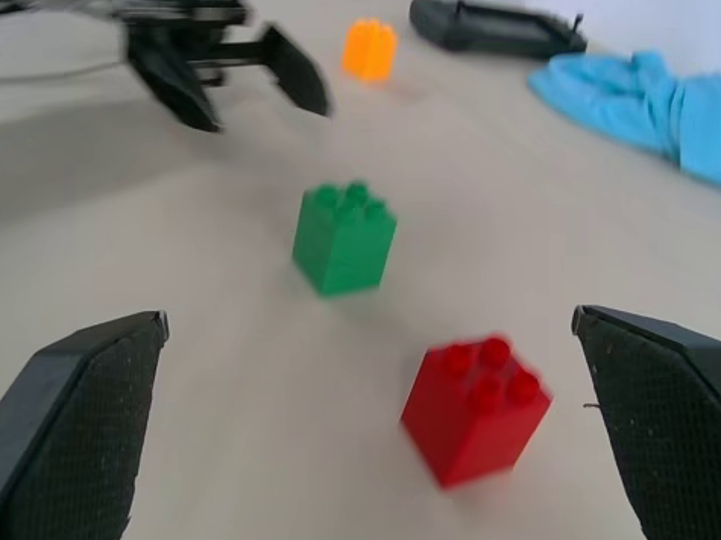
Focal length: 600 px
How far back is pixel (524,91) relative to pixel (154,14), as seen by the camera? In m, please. approximately 0.295 m
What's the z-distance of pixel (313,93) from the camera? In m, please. approximately 0.371 m
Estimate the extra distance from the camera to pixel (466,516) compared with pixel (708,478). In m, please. approximately 0.131 m
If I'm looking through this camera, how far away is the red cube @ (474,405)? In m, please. approximately 0.190 m
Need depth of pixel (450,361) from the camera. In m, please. approximately 0.199 m
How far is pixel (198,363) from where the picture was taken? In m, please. approximately 0.227 m
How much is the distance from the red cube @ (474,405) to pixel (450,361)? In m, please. approximately 0.017 m
